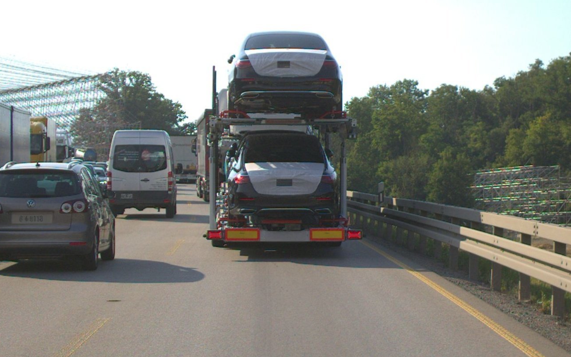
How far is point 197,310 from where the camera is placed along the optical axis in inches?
611

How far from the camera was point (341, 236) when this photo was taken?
24250 millimetres

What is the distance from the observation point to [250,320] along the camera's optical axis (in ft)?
47.7

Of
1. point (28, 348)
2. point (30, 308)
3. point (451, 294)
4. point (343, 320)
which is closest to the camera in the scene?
point (28, 348)

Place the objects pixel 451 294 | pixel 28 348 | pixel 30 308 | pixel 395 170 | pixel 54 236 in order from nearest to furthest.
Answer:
pixel 28 348
pixel 30 308
pixel 451 294
pixel 54 236
pixel 395 170

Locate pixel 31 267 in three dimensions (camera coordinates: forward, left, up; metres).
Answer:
(21.87, 3.67, -1.27)

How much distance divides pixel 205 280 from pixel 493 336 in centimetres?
677

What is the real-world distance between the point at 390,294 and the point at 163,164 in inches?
1066

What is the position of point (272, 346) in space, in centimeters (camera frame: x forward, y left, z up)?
(1252, 11, -138)

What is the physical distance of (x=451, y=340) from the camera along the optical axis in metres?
13.0

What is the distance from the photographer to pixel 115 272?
21151 mm

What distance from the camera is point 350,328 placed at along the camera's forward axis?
45.3ft

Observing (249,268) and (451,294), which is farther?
(249,268)

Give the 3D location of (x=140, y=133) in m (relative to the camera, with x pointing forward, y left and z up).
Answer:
(44.33, 4.25, 1.30)

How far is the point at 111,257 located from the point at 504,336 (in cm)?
1104

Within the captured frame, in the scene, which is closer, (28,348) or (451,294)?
(28,348)

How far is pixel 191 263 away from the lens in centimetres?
2321

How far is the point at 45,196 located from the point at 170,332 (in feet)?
25.3

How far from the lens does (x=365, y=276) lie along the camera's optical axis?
20449 mm

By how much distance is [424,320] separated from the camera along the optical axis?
14693 millimetres

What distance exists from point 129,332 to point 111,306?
2.54 m

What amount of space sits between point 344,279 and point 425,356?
25.9 feet

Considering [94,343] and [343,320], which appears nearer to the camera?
[94,343]
